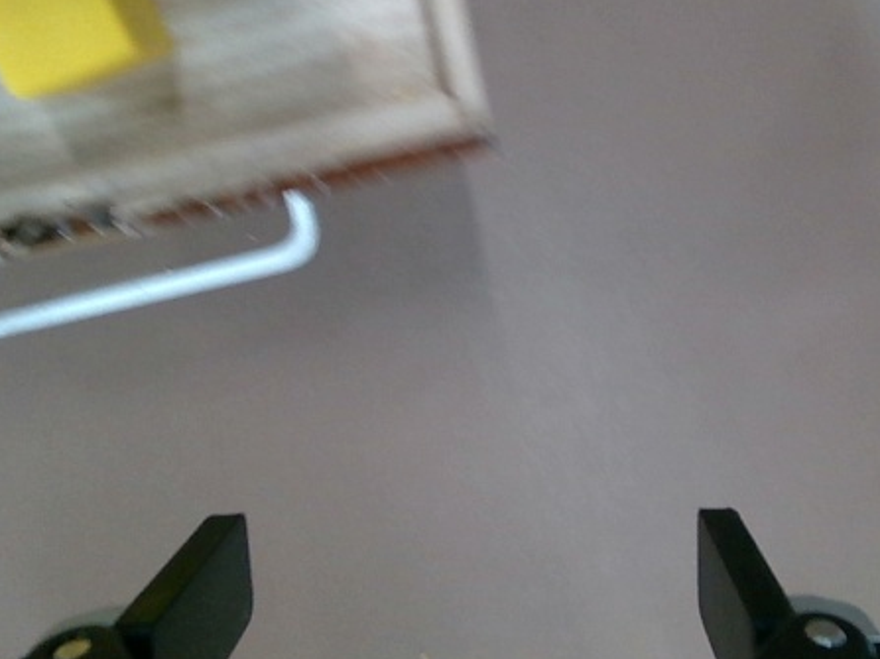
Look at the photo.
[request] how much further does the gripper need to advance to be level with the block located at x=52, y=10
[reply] About 0.126 m
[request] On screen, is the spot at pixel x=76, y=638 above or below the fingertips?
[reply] Below
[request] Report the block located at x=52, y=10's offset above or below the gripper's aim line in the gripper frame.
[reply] 0.132 m up
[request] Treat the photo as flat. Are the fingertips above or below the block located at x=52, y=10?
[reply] Below
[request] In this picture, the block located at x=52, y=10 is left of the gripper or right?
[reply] Left
